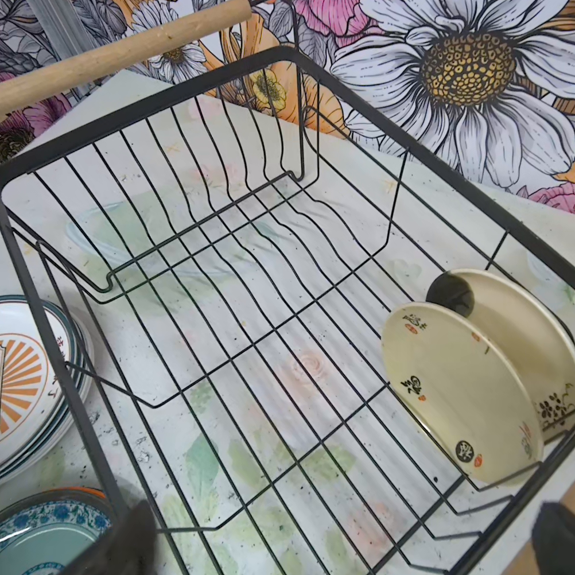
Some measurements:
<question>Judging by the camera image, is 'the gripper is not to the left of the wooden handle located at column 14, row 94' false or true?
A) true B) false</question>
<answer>A)</answer>
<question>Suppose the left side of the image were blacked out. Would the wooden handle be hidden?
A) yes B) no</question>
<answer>A)</answer>
